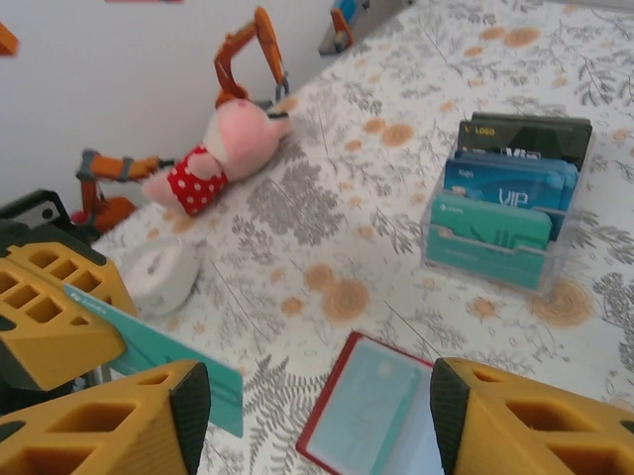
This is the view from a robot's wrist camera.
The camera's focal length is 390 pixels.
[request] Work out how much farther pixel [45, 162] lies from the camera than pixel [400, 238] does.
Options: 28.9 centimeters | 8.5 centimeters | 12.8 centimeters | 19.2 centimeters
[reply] 19.2 centimeters
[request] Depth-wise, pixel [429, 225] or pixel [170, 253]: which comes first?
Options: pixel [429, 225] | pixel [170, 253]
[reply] pixel [429, 225]
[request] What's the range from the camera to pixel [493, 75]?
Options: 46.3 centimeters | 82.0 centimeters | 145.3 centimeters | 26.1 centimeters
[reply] 46.3 centimeters
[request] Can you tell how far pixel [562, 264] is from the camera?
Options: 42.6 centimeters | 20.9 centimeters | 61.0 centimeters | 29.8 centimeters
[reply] 29.8 centimeters
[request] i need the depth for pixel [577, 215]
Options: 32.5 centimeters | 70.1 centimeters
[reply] 32.5 centimeters
